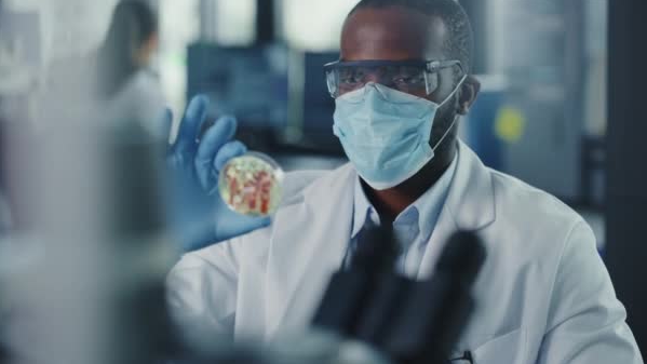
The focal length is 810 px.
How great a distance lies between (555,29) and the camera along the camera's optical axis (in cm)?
510

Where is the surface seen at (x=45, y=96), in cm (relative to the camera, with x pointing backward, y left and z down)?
(-49, 17, -5)

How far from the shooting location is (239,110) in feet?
14.5

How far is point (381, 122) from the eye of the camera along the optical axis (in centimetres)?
129

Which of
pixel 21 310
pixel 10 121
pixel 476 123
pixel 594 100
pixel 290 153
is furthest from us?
pixel 594 100

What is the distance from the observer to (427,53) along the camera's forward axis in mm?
1190

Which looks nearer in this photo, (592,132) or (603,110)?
(603,110)

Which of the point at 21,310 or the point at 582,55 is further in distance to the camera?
the point at 582,55

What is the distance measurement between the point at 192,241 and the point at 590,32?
4.24 m

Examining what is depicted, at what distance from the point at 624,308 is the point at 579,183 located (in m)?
0.75

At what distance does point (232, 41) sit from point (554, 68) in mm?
2051

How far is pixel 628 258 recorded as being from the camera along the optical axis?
1.64 m

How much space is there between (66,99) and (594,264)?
0.95 metres

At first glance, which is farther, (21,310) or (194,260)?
(194,260)

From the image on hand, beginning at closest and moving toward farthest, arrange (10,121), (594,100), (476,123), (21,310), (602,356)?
(21,310)
(10,121)
(602,356)
(476,123)
(594,100)

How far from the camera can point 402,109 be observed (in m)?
1.28

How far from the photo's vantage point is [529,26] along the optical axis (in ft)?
16.8

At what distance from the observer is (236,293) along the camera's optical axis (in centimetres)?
131

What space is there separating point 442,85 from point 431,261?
0.97ft

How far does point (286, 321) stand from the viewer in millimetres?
1199

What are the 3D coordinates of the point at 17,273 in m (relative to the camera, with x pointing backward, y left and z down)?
(-0.64, 0.24, 0.07)

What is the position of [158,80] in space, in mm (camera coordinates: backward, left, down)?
(-983, 201, -123)

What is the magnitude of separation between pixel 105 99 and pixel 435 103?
88 centimetres
